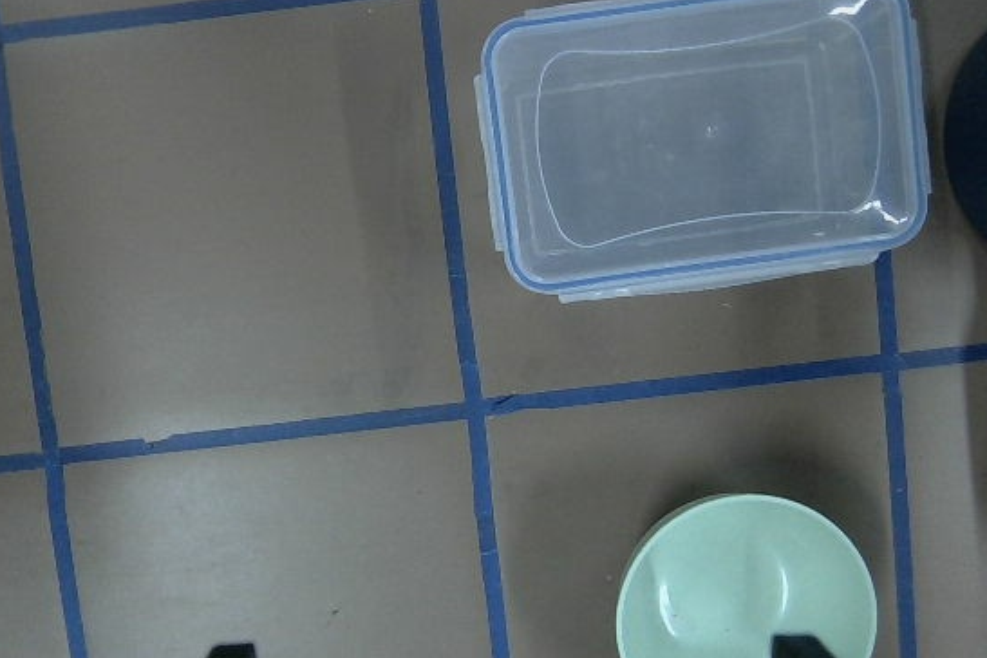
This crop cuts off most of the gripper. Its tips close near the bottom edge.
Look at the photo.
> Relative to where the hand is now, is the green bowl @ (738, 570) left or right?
right
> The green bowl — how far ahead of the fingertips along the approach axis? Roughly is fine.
about 31 cm
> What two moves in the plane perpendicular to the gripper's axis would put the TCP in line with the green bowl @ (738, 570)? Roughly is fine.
15 cm right, 10 cm down
